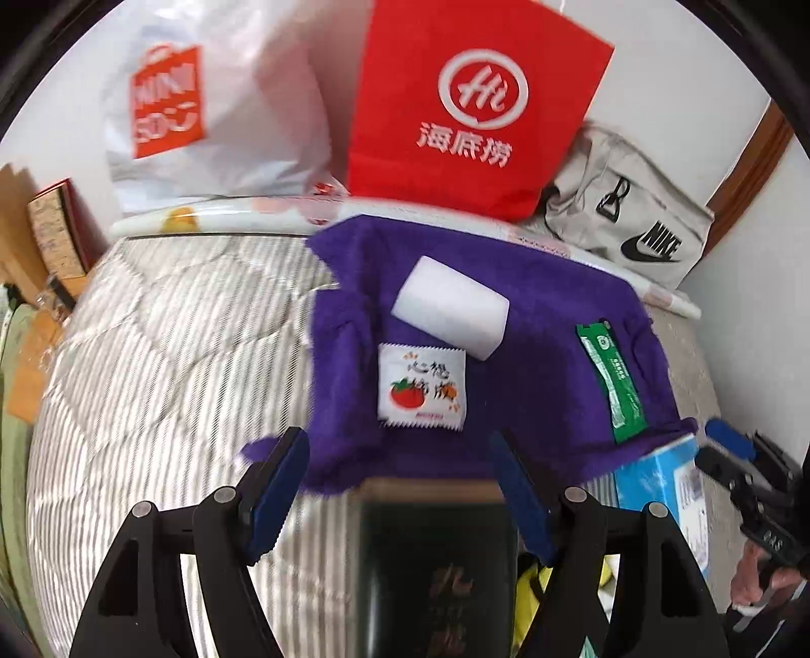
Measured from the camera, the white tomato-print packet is 21 cm away.
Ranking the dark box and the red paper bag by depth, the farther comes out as the red paper bag.
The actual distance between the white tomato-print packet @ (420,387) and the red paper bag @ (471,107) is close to 26 cm.
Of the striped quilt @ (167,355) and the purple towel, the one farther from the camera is the purple towel.
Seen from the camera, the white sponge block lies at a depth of 22 cm.
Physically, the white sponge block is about 8 cm in length.
